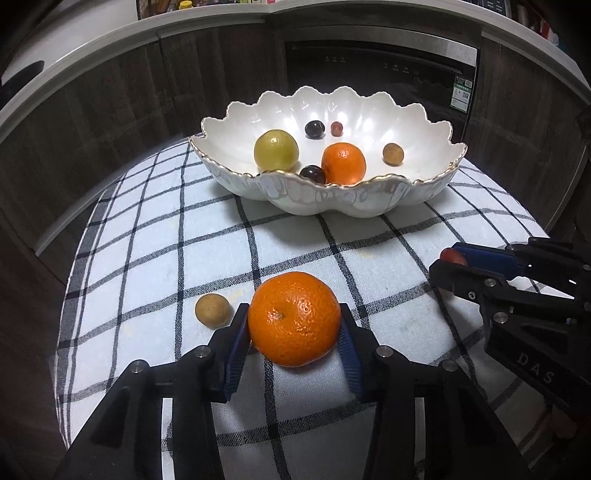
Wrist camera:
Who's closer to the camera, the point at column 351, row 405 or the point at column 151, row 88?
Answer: The point at column 351, row 405.
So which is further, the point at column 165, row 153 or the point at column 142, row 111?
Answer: The point at column 142, row 111.
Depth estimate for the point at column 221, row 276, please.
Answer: 0.163 m.
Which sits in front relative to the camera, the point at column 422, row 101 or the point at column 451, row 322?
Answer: The point at column 451, row 322.
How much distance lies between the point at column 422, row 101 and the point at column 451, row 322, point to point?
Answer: 0.551 m.
